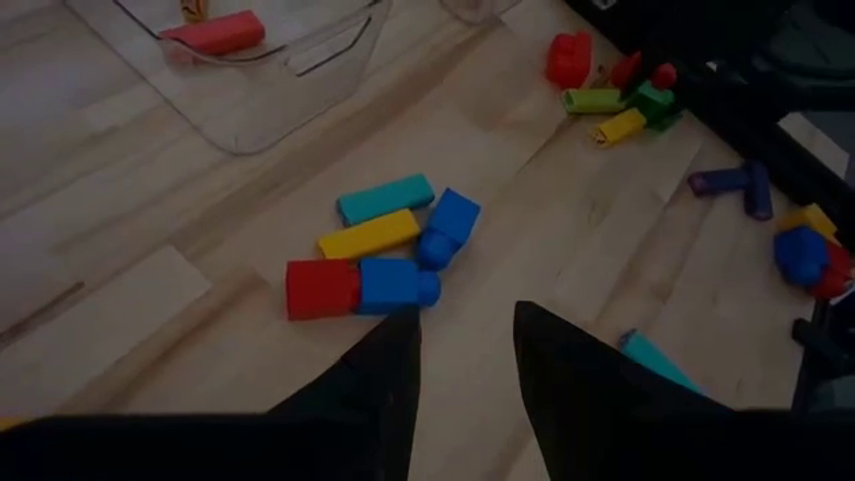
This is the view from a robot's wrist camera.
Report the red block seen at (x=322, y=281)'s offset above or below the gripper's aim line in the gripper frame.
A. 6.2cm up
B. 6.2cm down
B
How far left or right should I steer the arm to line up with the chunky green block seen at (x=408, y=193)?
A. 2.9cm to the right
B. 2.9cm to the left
B
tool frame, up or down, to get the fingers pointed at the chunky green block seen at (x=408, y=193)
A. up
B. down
B
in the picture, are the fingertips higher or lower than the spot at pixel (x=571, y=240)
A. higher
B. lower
B
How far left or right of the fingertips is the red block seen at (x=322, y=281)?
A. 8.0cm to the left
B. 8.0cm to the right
A
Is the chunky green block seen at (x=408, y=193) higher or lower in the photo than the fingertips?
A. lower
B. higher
B
